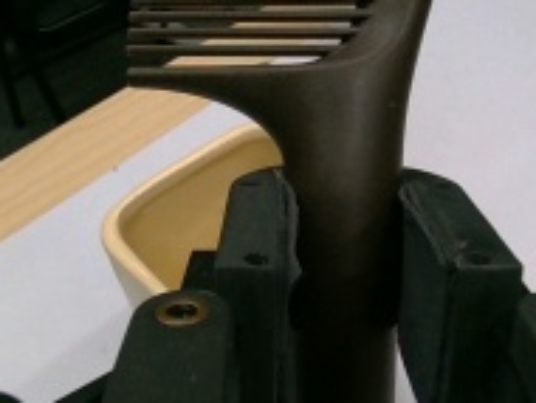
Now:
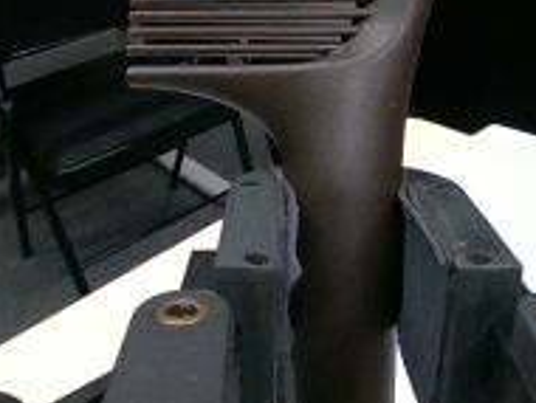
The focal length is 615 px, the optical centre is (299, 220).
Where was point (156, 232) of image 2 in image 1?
hidden
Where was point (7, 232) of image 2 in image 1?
out of view
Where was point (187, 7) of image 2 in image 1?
moved
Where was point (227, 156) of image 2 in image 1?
hidden
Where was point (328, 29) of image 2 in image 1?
moved
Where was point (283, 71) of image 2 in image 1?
moved
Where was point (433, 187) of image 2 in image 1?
on the gripper
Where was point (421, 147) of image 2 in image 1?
out of view
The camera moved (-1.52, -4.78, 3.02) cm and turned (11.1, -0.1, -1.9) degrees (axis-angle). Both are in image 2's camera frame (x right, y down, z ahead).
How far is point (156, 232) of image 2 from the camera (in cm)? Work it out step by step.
In image 1: hidden, so can't triangulate
Depth ≈ 155.7 cm
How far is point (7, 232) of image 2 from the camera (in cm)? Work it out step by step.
In image 1: out of view, so can't triangulate
Depth ≈ 159.6 cm
